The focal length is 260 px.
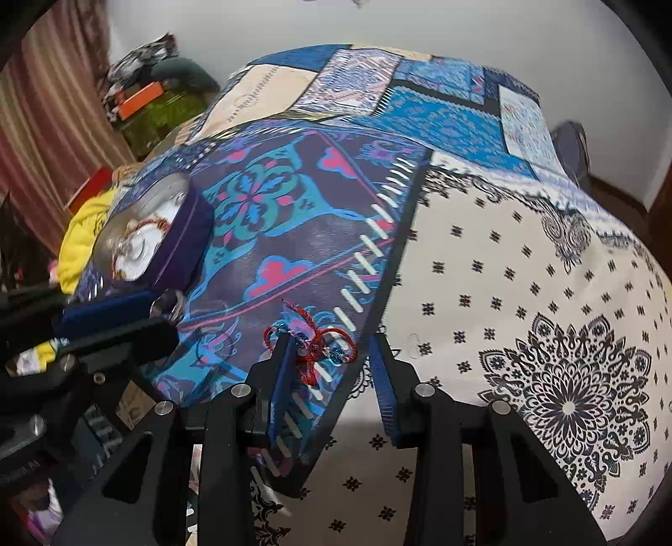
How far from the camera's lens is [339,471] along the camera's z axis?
3.43 inches

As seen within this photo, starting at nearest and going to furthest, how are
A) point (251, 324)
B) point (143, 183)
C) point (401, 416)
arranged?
point (401, 416), point (251, 324), point (143, 183)

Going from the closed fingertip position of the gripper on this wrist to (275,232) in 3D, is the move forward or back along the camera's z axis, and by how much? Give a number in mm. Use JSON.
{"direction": "forward", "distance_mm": 20}

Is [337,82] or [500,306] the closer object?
[500,306]

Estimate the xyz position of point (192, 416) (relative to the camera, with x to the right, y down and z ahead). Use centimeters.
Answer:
(-4.2, 4.3, 6.5)

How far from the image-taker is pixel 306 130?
20.8cm

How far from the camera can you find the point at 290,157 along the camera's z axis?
7.02 inches

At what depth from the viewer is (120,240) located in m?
0.154

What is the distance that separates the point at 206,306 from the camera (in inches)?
5.54

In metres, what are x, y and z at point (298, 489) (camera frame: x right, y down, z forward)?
(-0.012, 0.088, 0.081)

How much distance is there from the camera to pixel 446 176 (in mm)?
153

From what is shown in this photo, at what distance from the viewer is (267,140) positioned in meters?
0.204

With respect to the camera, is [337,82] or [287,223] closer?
[287,223]

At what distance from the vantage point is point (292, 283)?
0.138m

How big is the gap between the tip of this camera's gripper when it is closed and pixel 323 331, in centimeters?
1.0

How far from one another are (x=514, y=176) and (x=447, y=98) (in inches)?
12.83

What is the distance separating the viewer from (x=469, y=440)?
61 mm

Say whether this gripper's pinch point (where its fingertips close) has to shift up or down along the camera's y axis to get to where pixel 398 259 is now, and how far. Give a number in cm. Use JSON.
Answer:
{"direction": "up", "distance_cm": 4.6}

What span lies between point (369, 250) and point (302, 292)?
41 millimetres

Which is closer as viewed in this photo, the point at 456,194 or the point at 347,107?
the point at 456,194

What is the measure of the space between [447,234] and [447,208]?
0.017 metres

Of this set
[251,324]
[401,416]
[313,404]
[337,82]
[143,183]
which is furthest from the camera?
[337,82]

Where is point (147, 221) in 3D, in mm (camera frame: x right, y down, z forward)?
(-131, -41, 153)

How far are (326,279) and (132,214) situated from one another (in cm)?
16.6

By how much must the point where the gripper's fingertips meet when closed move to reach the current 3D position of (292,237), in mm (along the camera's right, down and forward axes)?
(-21, -59, 16)

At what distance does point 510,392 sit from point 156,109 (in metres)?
1.727

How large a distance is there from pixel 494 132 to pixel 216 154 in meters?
0.424
